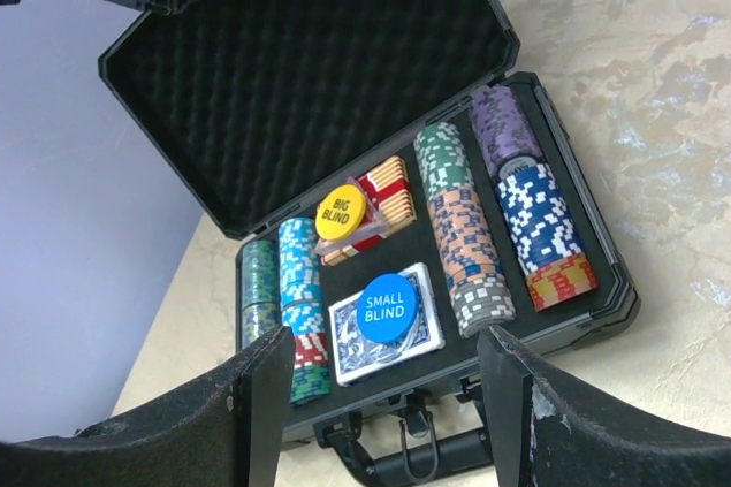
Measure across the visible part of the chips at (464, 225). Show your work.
Real span ≈ 3.6 cm
Endpoints: (435, 235), (485, 219)
Span in pixels = √((485 - 435)² + (235 - 219)²) = 52 px
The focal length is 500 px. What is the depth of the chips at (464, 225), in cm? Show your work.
Distance = focal length × real span / span in pixels = 500 × 3.6 / 52 = 34.6 cm
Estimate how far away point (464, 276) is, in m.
0.326
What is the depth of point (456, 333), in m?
0.335
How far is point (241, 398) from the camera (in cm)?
9.7
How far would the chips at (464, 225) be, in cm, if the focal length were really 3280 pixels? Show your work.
Distance = focal length × real span / span in pixels = 3280 × 3.6 / 52 = 227.1 cm
